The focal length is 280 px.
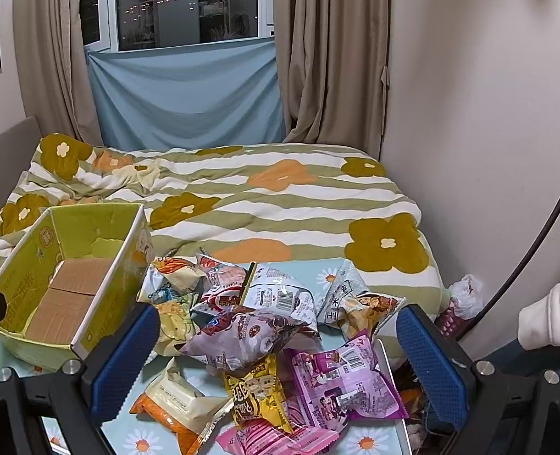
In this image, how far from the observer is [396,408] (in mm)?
264

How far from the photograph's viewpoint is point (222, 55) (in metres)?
1.364

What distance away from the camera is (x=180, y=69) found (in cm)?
137.9

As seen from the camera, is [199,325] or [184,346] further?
[199,325]

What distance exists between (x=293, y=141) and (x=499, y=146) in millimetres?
1070

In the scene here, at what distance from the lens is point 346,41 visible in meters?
1.208

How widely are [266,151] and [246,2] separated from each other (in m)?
0.923

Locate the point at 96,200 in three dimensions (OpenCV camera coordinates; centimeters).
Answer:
(-81.4, -11.8, 105.3)

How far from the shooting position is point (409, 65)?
42.43 inches

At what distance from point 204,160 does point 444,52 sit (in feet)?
3.768

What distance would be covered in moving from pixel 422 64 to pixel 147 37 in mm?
1489

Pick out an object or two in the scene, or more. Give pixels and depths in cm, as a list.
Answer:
- yellow cardboard box [69, 281]: 45.7 cm
- purple packet [345, 382]: 26.6 cm
- yellow packet [256, 391]: 25.1 cm
- barcode [280, 297]: 38.2 cm

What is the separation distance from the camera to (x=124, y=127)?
1523 millimetres

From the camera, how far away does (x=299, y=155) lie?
127.6 centimetres

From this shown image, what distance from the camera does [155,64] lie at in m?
1.326

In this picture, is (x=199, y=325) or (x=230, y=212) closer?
(x=199, y=325)

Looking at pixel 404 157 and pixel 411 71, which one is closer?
pixel 411 71

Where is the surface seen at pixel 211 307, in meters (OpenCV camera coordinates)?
(-0.097, 0.113, 0.381)
